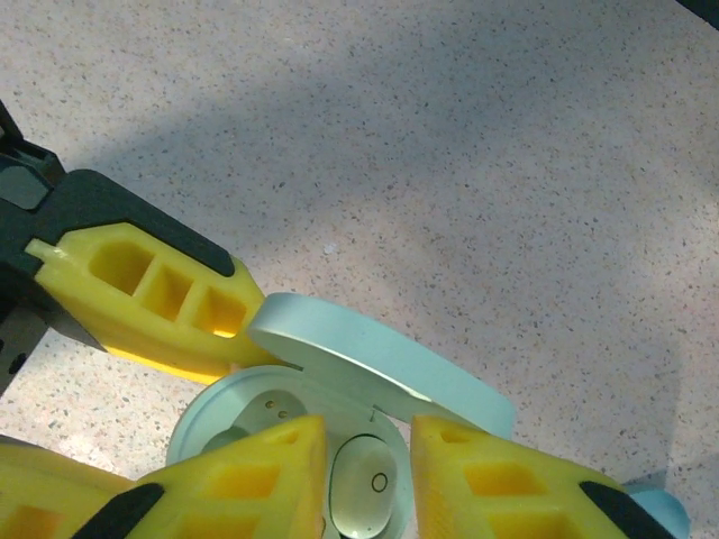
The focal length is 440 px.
Give me the difference in range between the spot at pixel <436, 106> and the earbud @ <362, 494>, the first being farther.
Answer:
27.9 cm
Let me know the depth of the spot at pixel <461, 97>.
Answer:
37.8 cm
Please verify whether the lens is less than 7 cm from the spot at pixel <34, 189>. Write 1 for yes and 0 for no.
Answer:
0
How far away from the viewer does the spot at pixel <680, 447> sit?
Answer:
32.0 cm
how far away is the spot at pixel <427, 90> from the camera in this shot
Answer:
37.7 cm
How far away from the viewer does the spot at pixel <88, 34> sit?
Answer:
36.3 cm
At what distance from the camera does the spot at pixel <583, 79> appear?
Answer:
39.5 cm
Distance of the spot at pixel <680, 447> relative to the earbud @ <362, 494>?
Answer:
33.4 cm
